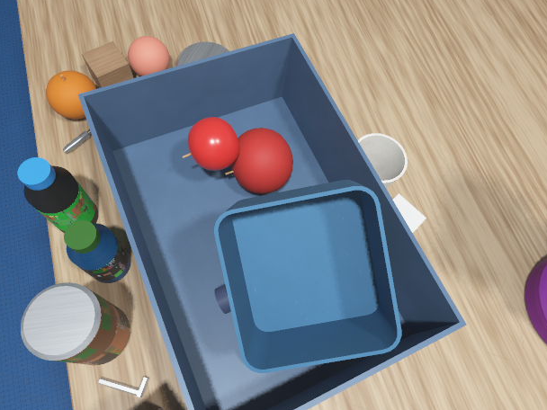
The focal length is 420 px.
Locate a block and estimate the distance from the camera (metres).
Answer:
[107,65], 0.563 metres

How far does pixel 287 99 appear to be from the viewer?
604 millimetres

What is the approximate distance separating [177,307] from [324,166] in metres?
0.26

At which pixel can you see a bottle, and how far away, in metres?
[56, 193], 0.432 metres

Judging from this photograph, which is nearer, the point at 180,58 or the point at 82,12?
the point at 180,58

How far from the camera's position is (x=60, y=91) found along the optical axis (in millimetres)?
530

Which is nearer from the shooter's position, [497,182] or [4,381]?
[497,182]

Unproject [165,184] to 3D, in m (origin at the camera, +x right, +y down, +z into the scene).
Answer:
(-0.141, -0.026, 0.550)

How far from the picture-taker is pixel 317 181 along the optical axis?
1.874ft

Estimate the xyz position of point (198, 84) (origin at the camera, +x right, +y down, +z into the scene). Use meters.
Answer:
(-0.092, -0.147, 0.517)

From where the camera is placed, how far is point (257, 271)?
42.4cm

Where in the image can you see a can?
[74, 325]

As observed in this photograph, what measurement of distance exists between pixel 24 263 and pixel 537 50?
4.802ft

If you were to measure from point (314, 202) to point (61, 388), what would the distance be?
3.824ft

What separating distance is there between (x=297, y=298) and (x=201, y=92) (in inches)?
11.18

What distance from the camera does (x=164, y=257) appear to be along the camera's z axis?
51.3cm

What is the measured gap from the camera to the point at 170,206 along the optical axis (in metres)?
0.54

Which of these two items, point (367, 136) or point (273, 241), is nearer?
point (273, 241)

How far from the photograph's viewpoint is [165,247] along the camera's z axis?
518mm

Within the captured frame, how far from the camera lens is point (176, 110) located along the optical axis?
543mm
